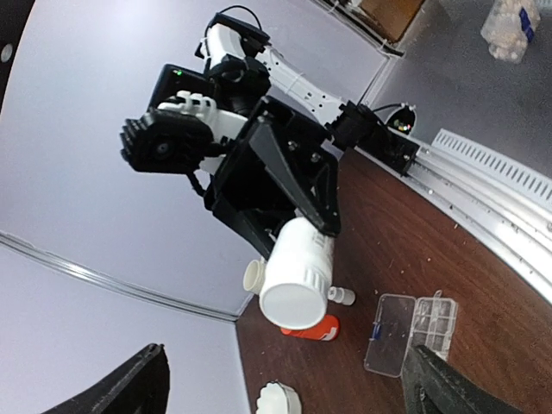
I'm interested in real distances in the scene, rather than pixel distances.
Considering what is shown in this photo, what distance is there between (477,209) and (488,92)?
0.720 ft

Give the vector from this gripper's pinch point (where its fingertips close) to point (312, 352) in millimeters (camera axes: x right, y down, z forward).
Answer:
(60, 241, 485)

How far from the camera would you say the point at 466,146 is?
416 millimetres

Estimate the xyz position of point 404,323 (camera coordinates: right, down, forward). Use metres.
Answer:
(0.192, 0.171, 0.414)

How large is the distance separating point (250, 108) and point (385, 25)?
0.639 metres

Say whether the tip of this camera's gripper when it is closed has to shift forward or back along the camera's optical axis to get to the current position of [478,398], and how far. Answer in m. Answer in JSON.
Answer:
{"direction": "back", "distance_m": 0.041}

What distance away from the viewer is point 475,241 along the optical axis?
0.358 m

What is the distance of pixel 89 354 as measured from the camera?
603 millimetres

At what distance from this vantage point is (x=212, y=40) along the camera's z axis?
404 millimetres

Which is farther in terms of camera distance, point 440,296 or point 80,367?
point 80,367

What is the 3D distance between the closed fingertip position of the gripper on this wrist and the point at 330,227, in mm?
79

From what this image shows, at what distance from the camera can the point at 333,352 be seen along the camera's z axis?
52.5 centimetres

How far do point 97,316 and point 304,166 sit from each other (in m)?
0.853

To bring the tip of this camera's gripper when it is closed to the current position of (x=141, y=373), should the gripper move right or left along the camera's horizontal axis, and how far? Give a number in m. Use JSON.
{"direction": "left", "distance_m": 0.044}

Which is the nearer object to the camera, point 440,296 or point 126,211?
point 440,296

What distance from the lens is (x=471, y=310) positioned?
32.6 centimetres

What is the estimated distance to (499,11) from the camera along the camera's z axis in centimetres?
32.4

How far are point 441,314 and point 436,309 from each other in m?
0.011

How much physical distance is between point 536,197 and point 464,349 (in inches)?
8.89

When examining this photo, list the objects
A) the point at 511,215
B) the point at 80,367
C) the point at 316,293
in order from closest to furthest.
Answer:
the point at 316,293
the point at 511,215
the point at 80,367

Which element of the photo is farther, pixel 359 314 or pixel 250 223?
pixel 359 314

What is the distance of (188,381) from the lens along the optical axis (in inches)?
27.80

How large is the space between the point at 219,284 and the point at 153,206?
0.352 meters

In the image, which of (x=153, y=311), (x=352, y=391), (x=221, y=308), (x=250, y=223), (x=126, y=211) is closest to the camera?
(x=250, y=223)

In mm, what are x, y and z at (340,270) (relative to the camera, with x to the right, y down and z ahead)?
(119, 116, 603)

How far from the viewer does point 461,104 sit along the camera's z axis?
1.458 ft

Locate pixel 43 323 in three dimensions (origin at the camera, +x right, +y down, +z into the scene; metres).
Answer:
(-0.672, 0.300, 0.581)
